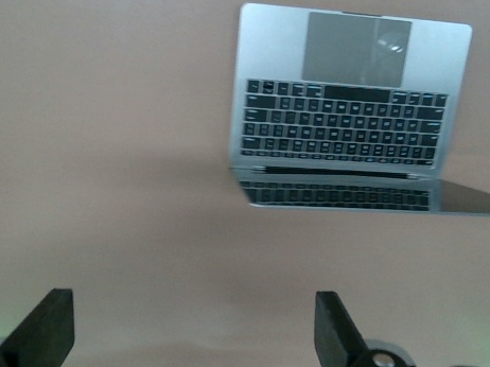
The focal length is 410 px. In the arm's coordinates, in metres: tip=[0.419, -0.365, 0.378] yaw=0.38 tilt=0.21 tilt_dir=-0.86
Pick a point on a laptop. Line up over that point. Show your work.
Laptop: pixel (347, 97)
Spot straight below the gripper: (192, 109)
Offset right in the image: about 0.202 m
Offset up in the image: about 0.011 m
Image right, in the arm's axes = (cos(yaw), sin(yaw)) = (cos(0.38), sin(0.38)) = (0.929, 0.371)
Image up, in the arm's axes = (-sin(yaw), cos(yaw)) = (-0.371, 0.929)
Move = offset right * image right + offset up * image up = 0.202 * (0.929, 0.371) + 0.011 * (-0.371, 0.929) = (0.184, 0.085) m
New position = tip + move = (0.419, -0.365) + (0.184, 0.085) = (0.603, -0.280) m
Distance to move = sqrt(0.184^2 + 0.085^2) = 0.203 m
Lined up already (within 0.02 m)? 0.203 >= 0.02, so no
